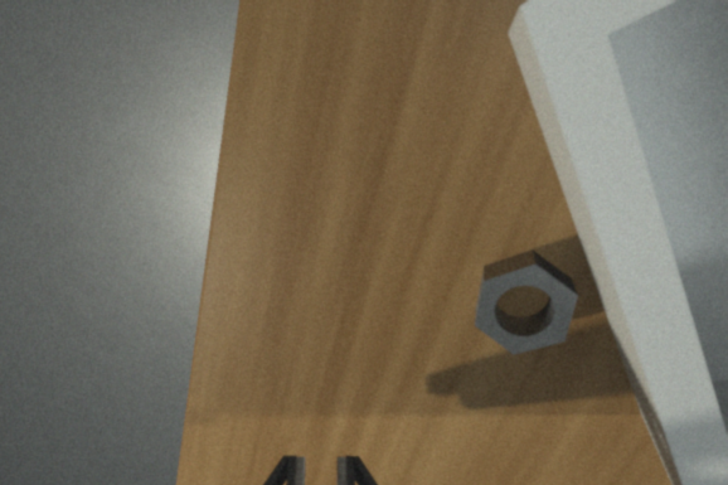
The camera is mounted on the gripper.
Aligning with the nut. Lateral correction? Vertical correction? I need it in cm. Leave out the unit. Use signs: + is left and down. (-4.9, -3.9)
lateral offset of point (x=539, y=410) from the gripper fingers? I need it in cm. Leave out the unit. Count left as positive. -5.7
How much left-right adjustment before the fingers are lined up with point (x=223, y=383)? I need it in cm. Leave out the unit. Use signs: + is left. 3.1
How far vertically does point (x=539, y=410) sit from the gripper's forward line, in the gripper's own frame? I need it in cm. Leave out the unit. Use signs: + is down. -1.3
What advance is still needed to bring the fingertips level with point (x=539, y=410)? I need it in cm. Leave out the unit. 0.5
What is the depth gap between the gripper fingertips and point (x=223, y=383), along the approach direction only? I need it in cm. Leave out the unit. 3.3
